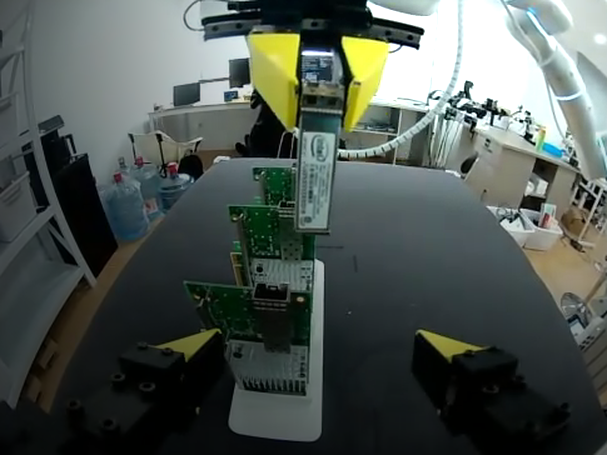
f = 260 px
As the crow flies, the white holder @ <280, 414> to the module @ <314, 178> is 20 centimeters.
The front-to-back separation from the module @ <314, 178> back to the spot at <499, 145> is 134 centimeters.
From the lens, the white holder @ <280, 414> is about 19 centimeters away.
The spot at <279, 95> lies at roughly 8 centimeters from the camera.
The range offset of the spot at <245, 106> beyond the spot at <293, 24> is 203 centimeters.
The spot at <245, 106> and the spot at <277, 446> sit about 242 centimeters from each other.
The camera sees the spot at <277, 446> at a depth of 16 centimeters.
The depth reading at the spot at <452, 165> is 210 centimeters.
